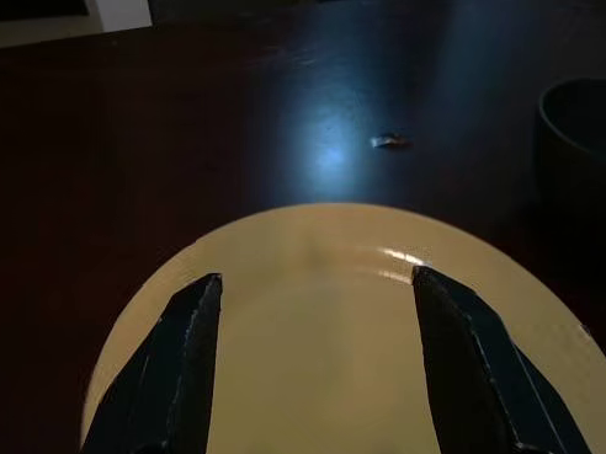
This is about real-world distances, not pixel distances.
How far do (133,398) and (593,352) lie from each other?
20.0cm

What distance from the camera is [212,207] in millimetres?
291

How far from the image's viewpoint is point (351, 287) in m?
0.245

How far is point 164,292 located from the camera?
226mm

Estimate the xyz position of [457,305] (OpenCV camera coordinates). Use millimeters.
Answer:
(27, 14, 90)

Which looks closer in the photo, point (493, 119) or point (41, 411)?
point (41, 411)

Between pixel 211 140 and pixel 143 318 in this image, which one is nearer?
pixel 143 318

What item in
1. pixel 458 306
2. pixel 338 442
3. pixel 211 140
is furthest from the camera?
pixel 211 140

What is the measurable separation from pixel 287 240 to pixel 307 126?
132mm

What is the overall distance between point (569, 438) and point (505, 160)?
29.0cm

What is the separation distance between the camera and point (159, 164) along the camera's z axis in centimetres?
32.4

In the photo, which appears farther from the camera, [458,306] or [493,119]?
[493,119]

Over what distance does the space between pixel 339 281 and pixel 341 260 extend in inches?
0.49

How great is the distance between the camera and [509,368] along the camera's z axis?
0.077m

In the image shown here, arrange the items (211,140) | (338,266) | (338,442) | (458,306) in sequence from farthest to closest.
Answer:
1. (211,140)
2. (338,266)
3. (338,442)
4. (458,306)

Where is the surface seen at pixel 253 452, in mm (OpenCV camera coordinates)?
(-18, 82, 185)

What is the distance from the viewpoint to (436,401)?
95 mm

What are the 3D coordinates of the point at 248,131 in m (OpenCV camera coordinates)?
(-0.039, -0.068, 0.356)

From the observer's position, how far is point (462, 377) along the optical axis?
85mm

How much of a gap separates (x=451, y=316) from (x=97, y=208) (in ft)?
0.814

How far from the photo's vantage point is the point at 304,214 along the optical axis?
0.268 m

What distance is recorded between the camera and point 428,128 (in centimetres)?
36.4

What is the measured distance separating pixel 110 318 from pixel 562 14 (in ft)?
1.729
